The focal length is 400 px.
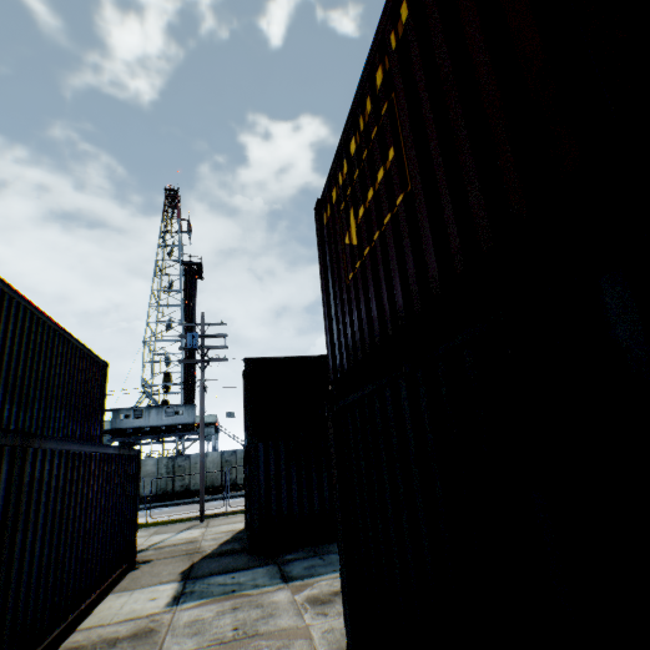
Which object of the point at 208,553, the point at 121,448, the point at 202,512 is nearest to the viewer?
the point at 121,448

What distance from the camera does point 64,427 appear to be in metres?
10.5

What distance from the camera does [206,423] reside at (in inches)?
1562

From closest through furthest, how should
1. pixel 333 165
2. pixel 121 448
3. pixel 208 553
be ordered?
pixel 333 165, pixel 121 448, pixel 208 553

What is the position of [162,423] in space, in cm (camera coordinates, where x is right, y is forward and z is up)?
(-1476, 3773, -895)

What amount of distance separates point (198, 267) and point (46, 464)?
45452mm

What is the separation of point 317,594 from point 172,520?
15027 mm

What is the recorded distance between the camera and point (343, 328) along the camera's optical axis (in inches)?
195

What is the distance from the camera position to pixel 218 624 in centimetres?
635

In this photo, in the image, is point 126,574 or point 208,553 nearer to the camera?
point 126,574

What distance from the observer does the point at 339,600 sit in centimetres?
666

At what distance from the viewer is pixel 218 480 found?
33.9 m

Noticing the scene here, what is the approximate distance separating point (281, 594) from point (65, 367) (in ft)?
25.2

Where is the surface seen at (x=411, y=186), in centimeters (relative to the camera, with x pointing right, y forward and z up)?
(68, 308, 109)

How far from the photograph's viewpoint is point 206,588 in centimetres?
831

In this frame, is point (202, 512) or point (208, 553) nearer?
point (208, 553)

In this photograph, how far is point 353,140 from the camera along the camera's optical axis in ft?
14.5

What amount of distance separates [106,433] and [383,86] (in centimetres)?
4069

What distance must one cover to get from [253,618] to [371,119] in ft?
23.9

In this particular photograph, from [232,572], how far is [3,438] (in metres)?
6.36

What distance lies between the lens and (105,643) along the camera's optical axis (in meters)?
6.22

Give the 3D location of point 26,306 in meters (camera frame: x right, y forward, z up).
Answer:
(-6.09, 8.60, 0.41)

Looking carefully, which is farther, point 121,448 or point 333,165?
point 121,448
